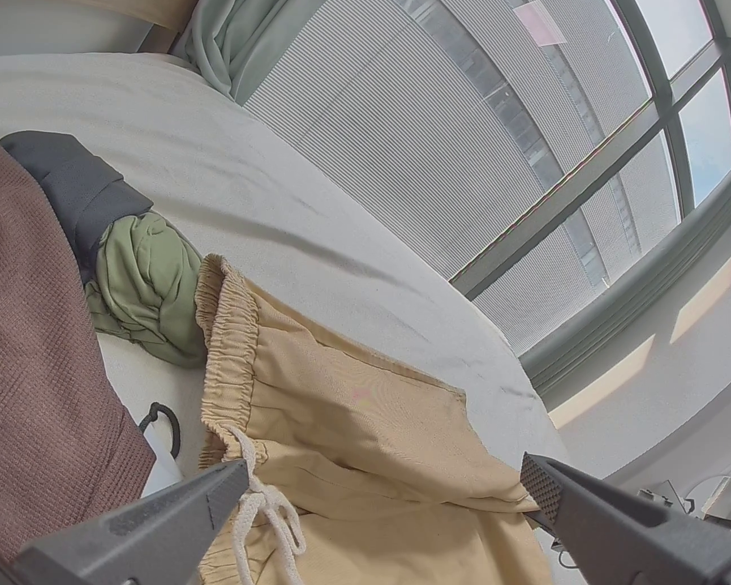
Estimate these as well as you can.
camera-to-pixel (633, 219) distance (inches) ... 52.0
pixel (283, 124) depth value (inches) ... 40.6
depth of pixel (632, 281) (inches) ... 54.8
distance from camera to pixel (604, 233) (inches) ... 53.2
